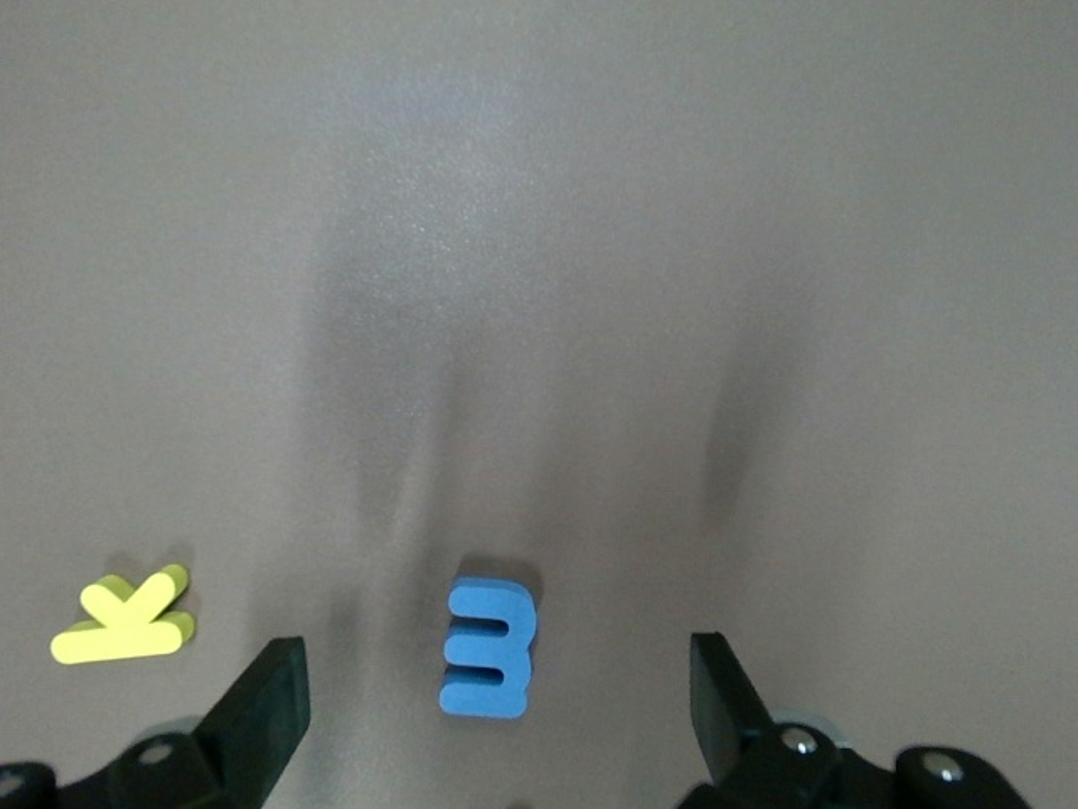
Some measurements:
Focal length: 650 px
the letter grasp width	0.9 inches
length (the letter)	1.5 inches
